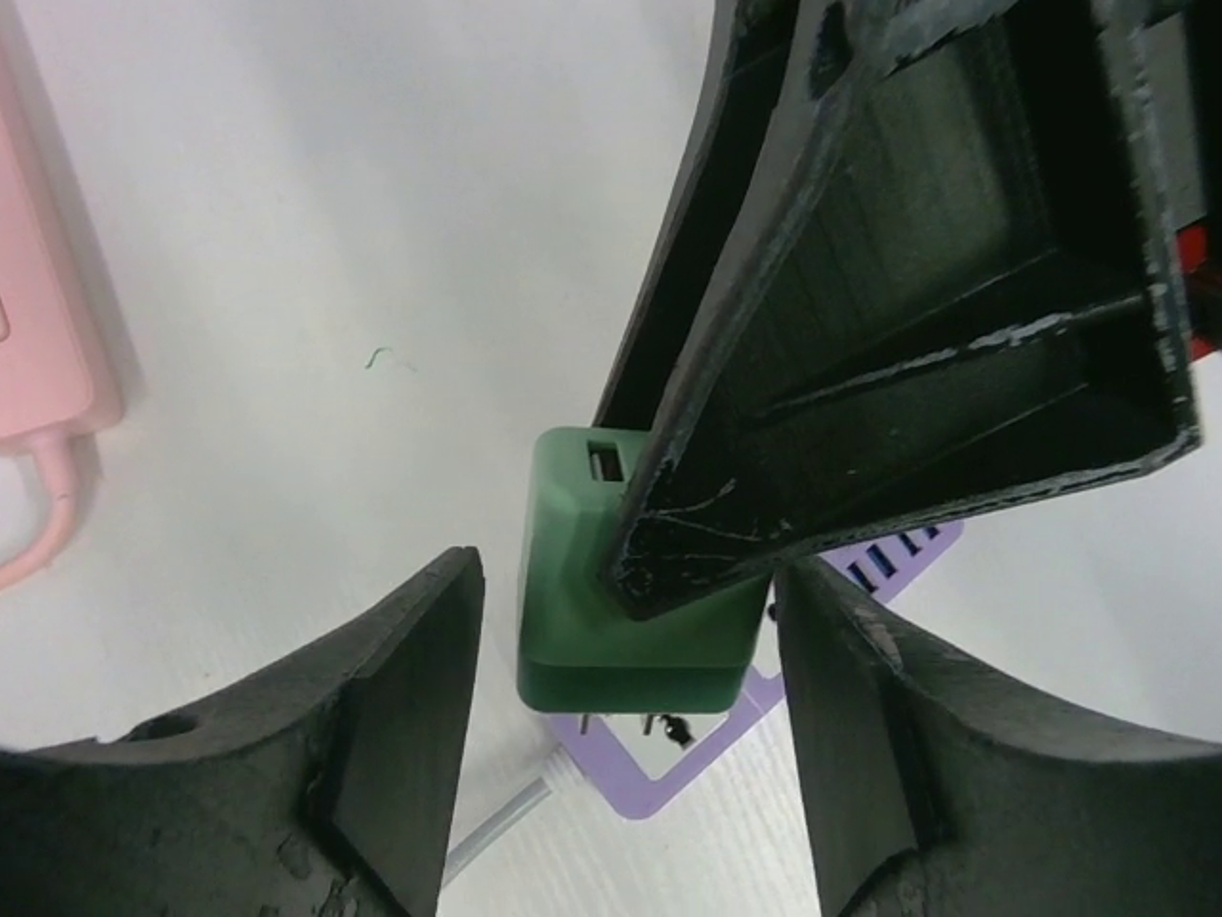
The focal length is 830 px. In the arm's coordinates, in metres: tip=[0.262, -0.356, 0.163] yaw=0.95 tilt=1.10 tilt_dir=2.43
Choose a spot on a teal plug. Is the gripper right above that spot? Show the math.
Teal plug: at (606, 663)
Going straight down, the gripper lands at: (628, 564)
Gap right in the picture ~ -0.006 m
Gap up in the picture ~ -0.016 m
Picture right, in the arm's axes = (cos(yaw), sin(yaw)) = (cos(0.95), sin(0.95)) = (0.582, 0.813)
Picture up, in the arm's axes = (-sin(yaw), cos(yaw)) = (-0.813, 0.582)
Move = gap right * picture right + gap up * picture up = -0.006 * (0.582, 0.813) + (-0.016) * (-0.813, 0.582) = (0.010, -0.014) m
Goal = tip + move = (0.262, -0.356) + (0.010, -0.014) = (0.272, -0.370) m
Distance to move = sqrt(0.010**2 + (-0.014)**2) = 0.017 m
Lined up (within 0.02 m)? 0.017 < 0.02, so yes
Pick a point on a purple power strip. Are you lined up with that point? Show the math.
Purple power strip: at (640, 755)
Going straight down, the gripper lands at: (628, 564)
Gap right in the picture ~ 0.023 m
Gap up in the picture ~ -0.050 m
Picture right, in the arm's axes = (cos(yaw), sin(yaw)) = (cos(0.95), sin(0.95)) = (0.582, 0.813)
Picture up, in the arm's axes = (-sin(yaw), cos(yaw)) = (-0.813, 0.582)
Move = gap right * picture right + gap up * picture up = 0.023 * (0.582, 0.813) + (-0.050) * (-0.813, 0.582) = (0.054, -0.010) m
Goal = tip + move = (0.262, -0.356) + (0.054, -0.010) = (0.316, -0.366) m
Distance to move = sqrt(0.054**2 + (-0.010)**2) = 0.055 m
Lined up (within 0.02 m)? 0.055 >= 0.02, so no
